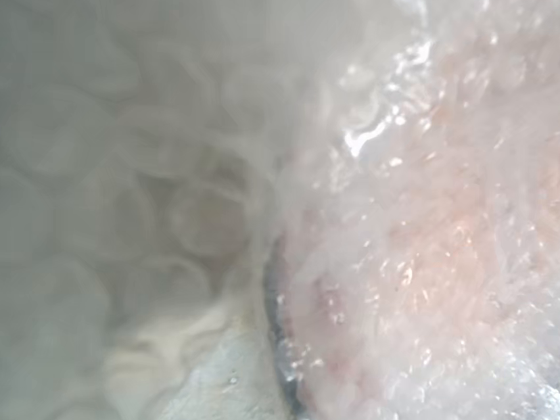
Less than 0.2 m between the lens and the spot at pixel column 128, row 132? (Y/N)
Y
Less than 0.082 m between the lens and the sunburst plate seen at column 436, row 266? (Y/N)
N
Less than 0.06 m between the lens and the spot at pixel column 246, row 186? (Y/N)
N
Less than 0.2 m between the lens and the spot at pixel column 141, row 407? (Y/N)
Y
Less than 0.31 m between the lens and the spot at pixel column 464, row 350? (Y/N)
Y
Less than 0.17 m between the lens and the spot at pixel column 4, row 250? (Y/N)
Y
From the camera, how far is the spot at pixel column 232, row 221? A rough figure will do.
approximately 0.11 m
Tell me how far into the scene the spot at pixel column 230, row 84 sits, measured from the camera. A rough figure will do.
approximately 0.10 m
